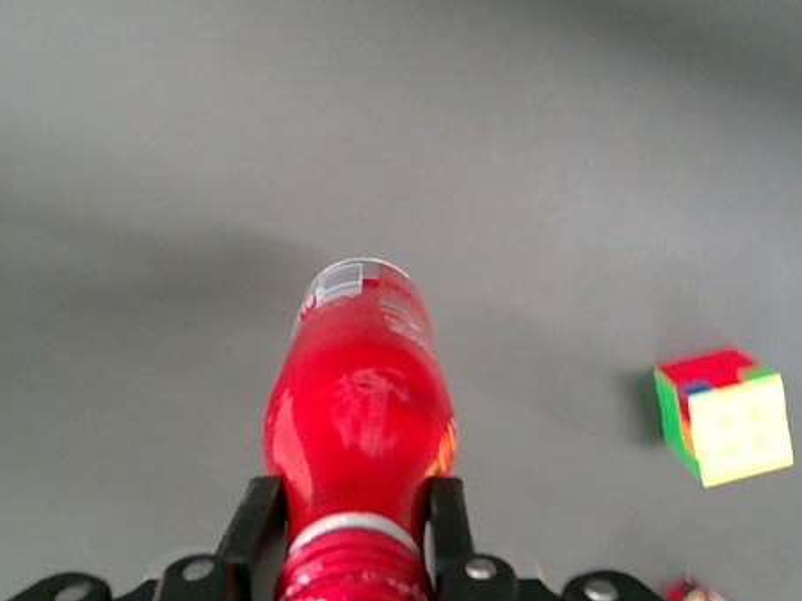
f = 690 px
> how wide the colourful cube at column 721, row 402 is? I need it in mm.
75 millimetres
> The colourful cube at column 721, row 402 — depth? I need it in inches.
15.9 inches
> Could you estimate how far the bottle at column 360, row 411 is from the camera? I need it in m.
0.162 metres
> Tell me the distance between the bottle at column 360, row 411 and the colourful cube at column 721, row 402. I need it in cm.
31.9 centimetres
